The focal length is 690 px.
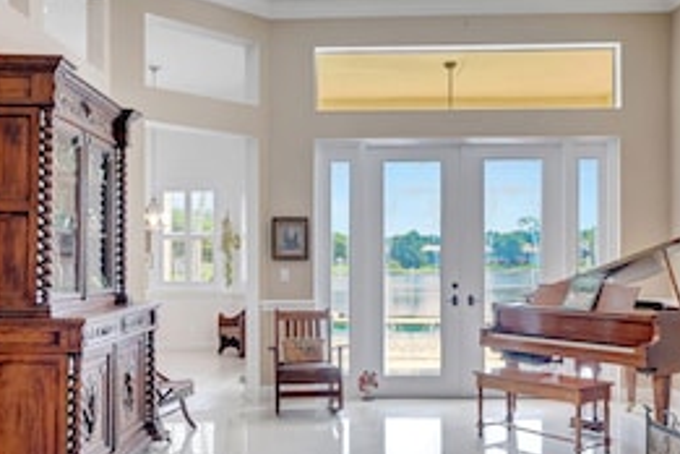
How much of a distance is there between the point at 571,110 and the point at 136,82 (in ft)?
12.9

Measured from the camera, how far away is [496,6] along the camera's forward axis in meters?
6.56

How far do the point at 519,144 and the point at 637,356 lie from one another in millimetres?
2658

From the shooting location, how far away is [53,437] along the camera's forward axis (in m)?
3.53

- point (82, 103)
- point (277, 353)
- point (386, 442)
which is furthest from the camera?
point (277, 353)

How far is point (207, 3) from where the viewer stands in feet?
20.7

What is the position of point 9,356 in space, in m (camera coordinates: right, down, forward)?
(-1.73, 0.68, 3.55)

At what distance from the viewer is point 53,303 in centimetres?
372

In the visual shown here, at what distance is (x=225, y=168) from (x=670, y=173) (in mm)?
6475

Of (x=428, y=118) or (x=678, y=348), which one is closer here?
(x=678, y=348)

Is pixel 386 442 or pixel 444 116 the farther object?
pixel 444 116

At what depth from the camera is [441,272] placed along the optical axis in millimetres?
6654

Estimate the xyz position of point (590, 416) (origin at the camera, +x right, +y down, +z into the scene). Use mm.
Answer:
(2193, 1671, 5926)

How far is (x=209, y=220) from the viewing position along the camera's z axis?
35.1ft

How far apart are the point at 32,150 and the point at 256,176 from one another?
9.91 ft

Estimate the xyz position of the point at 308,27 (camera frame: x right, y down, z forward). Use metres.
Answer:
(-0.30, -1.88, 6.72)

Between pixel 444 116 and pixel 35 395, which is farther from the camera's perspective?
pixel 444 116

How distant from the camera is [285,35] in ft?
22.1

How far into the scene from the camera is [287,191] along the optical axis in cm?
662

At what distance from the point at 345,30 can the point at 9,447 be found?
473 cm

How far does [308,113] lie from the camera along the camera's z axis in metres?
6.68

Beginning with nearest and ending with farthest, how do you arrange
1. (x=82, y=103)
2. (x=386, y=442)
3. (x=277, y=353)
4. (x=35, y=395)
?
(x=35, y=395)
(x=82, y=103)
(x=386, y=442)
(x=277, y=353)

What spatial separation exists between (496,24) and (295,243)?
2775 mm
